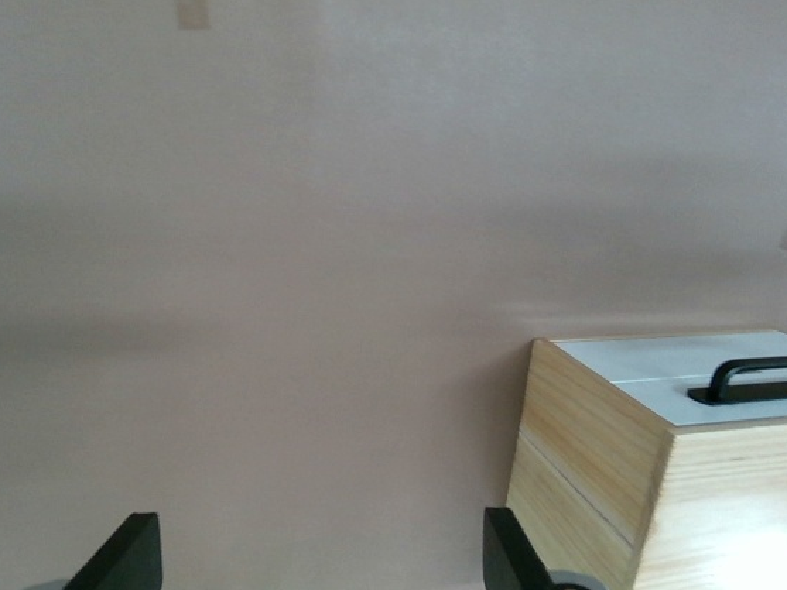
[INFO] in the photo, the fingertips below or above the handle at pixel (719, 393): below
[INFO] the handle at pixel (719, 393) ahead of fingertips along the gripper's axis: 0.29 metres
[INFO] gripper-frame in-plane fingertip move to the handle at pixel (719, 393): 0.31 metres right and 0.03 metres down
